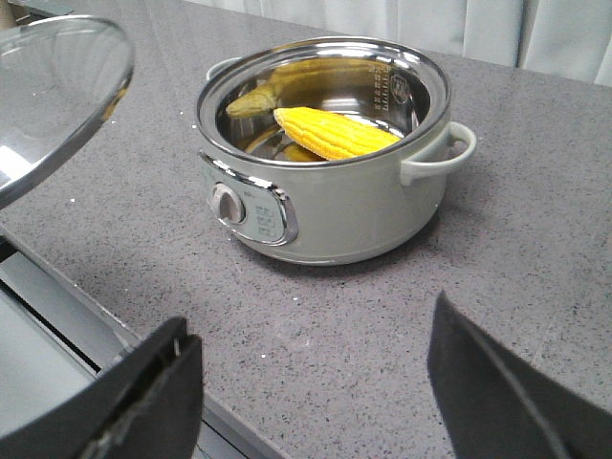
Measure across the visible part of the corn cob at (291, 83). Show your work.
True span ≈ 15.4 cm
Edge pixels: (237, 98), (377, 61)
Span in the image = sqrt((377 - 237)^2 + (98 - 61)^2) = 145 px
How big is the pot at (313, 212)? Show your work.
True span ≈ 22.9 cm
Edge pixels: (204, 170), (469, 129)
Span in the image = sqrt((469 - 204)^2 + (170 - 129)^2) = 268 px
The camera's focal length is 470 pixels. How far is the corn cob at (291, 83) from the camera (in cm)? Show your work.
Distance from the camera = focal length * true span / span in the image = 470 * 15.4 / 145 = 49.9 cm
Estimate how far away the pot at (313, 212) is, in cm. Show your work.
Distance from the camera = focal length * true span / span in the image = 470 * 22.9 / 268 = 40.2 cm
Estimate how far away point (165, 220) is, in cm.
53.8
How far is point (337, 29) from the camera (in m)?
0.878
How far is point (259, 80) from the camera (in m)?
0.515
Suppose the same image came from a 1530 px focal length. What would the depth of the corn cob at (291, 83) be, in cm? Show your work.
Distance from the camera = focal length * true span / span in the image = 1530 * 15.4 / 145 = 162.5 cm
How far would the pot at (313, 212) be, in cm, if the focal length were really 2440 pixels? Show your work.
Distance from the camera = focal length * true span / span in the image = 2440 * 22.9 / 268 = 208.5 cm
